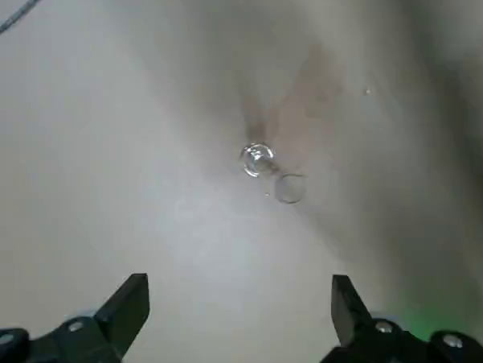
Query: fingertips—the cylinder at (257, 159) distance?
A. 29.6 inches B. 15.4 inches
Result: B
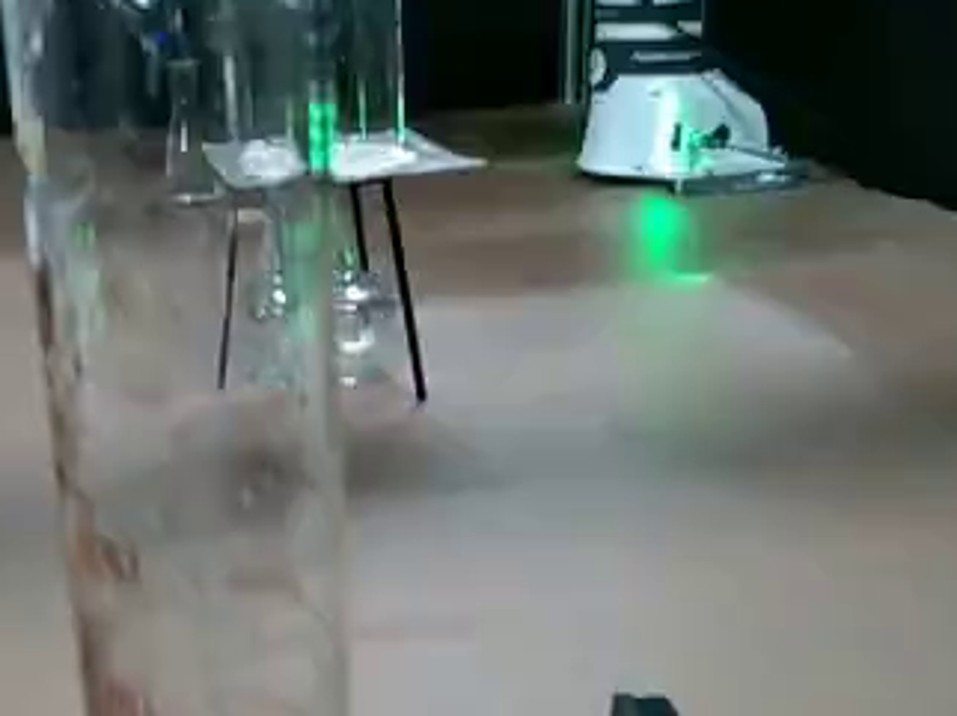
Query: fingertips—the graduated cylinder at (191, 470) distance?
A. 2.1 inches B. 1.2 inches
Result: A
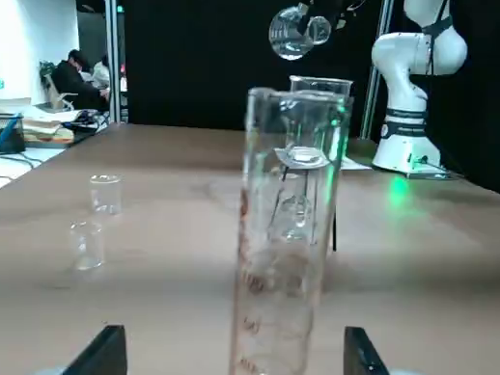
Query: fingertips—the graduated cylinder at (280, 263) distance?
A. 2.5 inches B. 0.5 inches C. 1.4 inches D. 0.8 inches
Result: C
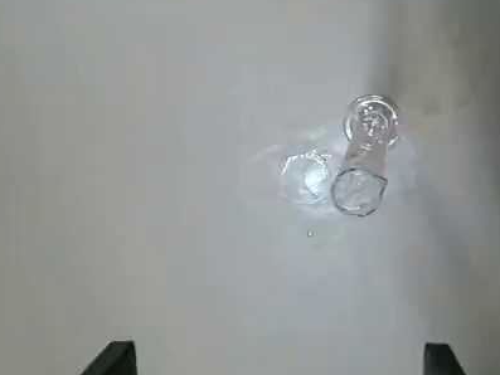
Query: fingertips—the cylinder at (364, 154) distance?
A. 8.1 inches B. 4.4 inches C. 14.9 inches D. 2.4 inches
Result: C
